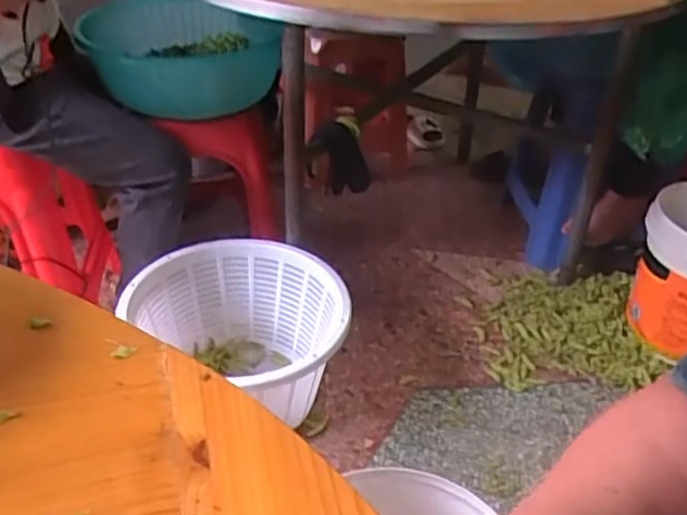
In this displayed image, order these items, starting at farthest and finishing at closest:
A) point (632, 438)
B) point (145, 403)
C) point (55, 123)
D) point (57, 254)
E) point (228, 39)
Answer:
point (228, 39), point (57, 254), point (55, 123), point (145, 403), point (632, 438)

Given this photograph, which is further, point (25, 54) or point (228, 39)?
point (228, 39)

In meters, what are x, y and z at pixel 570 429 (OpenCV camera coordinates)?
(0.458, 0.348, 1.398)

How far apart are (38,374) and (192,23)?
4.032ft

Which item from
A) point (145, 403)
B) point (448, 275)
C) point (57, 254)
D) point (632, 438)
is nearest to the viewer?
point (632, 438)

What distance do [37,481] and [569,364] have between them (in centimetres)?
136.0

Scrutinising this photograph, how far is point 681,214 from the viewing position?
59.91 inches

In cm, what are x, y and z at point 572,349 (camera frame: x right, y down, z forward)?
(51.8, 20.8, 156.6)

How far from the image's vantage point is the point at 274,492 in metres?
0.336

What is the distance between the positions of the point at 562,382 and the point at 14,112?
117.3 centimetres

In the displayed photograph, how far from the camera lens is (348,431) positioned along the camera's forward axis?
133.5 centimetres

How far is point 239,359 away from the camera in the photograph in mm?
1472

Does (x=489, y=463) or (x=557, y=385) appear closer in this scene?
(x=489, y=463)

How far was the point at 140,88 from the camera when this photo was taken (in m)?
1.370

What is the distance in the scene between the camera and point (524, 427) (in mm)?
1381

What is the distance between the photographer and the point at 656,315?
1.557m

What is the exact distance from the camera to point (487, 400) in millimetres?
1434

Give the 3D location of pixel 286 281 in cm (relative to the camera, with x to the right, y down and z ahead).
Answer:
(-11.5, 4.9, 142.2)

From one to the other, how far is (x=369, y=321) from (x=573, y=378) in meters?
0.463

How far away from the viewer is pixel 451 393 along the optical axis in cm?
143.6

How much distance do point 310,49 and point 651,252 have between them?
109.9cm

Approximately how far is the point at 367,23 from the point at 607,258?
3.437 ft

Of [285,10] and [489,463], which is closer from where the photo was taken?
[285,10]
